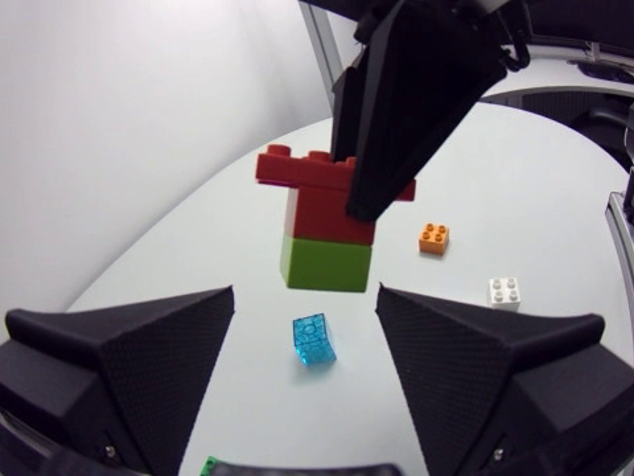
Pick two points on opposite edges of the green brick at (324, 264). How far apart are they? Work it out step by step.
Physical size ≈ 1.8 cm
Edges: (321, 289), (327, 242)
Size in the image = √((327 - 321)² + (289 - 242)²) = 47 px
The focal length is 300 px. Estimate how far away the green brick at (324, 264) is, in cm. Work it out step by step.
Distance = focal length × physical size / size in the image = 300 × 1.8 / 47 = 11.5 cm
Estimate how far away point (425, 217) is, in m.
0.397
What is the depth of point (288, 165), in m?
0.106
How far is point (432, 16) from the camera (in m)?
0.080
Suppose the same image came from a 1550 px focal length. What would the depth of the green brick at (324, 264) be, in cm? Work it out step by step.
Distance = focal length × physical size / size in the image = 1550 × 1.8 / 47 = 59.4 cm
